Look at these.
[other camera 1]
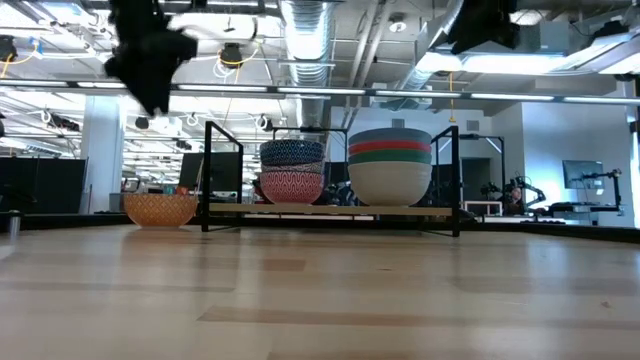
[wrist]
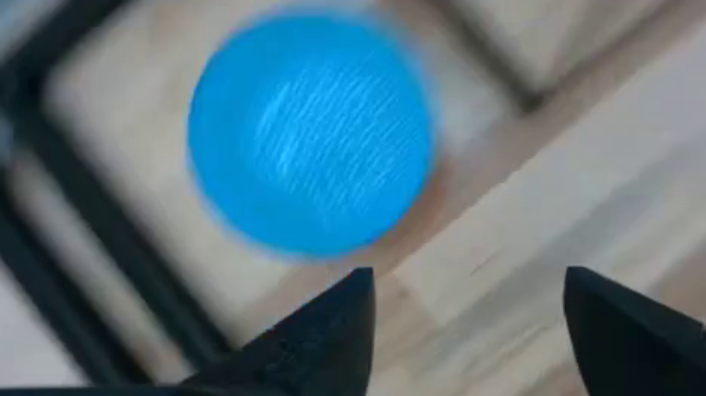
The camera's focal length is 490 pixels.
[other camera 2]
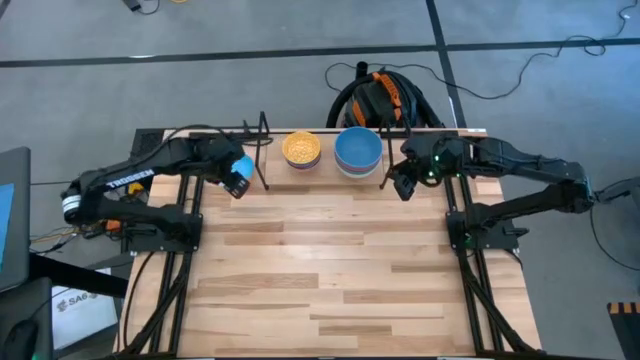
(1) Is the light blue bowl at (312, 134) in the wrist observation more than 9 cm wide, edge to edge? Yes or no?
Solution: yes
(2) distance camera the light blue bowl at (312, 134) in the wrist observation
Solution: approx. 24.8 cm
